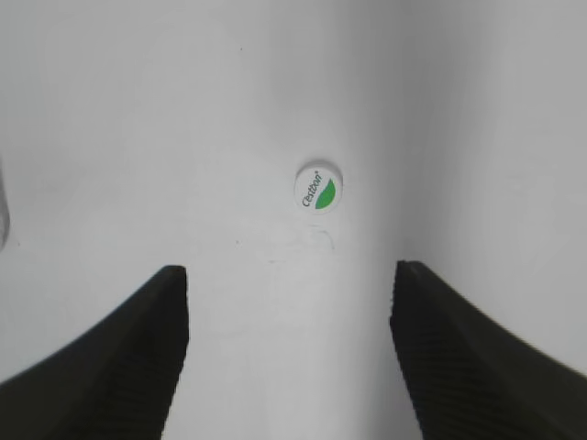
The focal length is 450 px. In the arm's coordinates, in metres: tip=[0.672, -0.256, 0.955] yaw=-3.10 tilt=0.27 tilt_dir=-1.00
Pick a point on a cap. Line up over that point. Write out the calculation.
Cap: at (317, 189)
Going straight down, the gripper lands at: (322, 193)
Error right in the image ~ -0.004 m
Error up in the image ~ 0.003 m
Image right, in the arm's axes = (cos(yaw), sin(yaw)) = (cos(-3.10), sin(-3.10)) = (-0.999, -0.042)
Image up, in the arm's axes = (-sin(yaw), cos(yaw)) = (0.042, -0.999)
Move = error right * image right + error up * image up = -0.004 * (-0.999, -0.042) + 0.003 * (0.042, -0.999) = (0.004, -0.003) m
Goal = tip + move = (0.672, -0.256) + (0.004, -0.003) = (0.676, -0.259) m
Length of the move = sqrt(0.004**2 + (-0.003)**2) = 0.005 m
Lined up before the move (within 0.02 m)? 0.005 < 0.02, so yes
